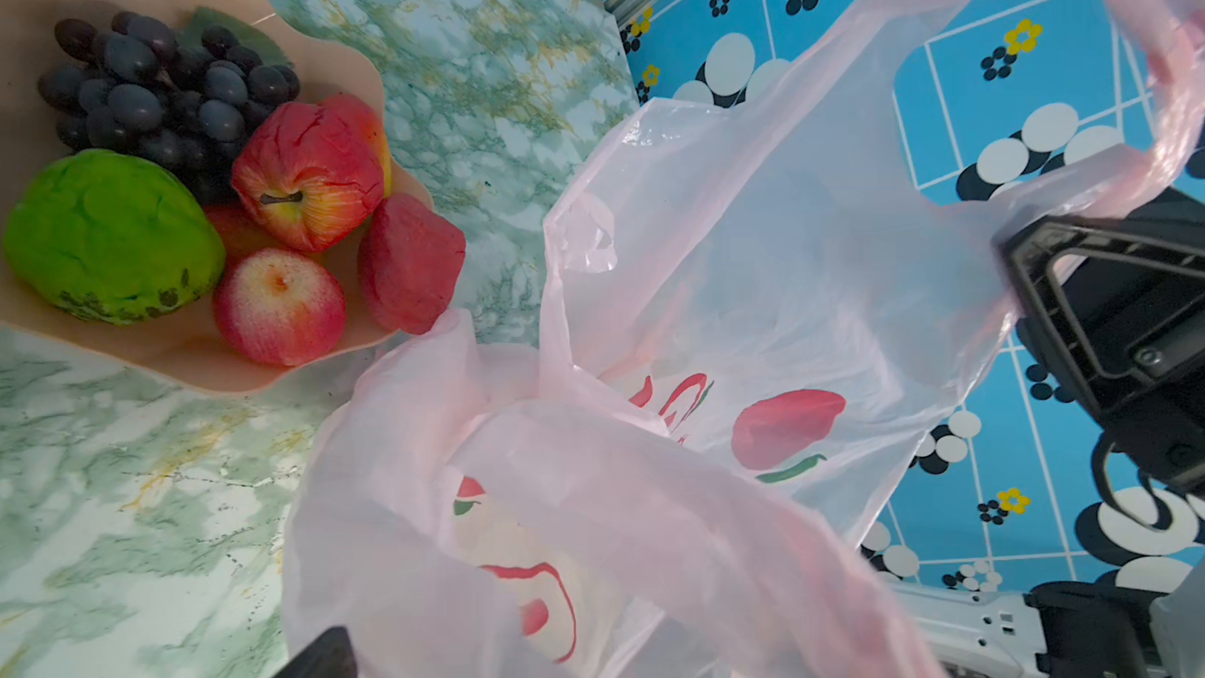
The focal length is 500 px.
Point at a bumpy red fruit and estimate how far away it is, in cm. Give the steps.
Position in the image: (413, 247)
Opposite edges: (381, 325), (433, 212)
Apparent size = √((433 − 381)² + (325 − 212)²) = 124 px
True size ≈ 7.5 cm
Depth = focal length × true size ÷ apparent size = 500 × 7.5 ÷ 124 = 30.2 cm
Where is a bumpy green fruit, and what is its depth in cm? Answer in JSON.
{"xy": [112, 241], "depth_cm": 21.0}
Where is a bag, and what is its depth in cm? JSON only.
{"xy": [819, 337], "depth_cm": 20.7}
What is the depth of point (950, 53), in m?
0.596
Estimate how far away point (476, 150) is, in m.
0.502
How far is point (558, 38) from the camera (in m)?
0.647
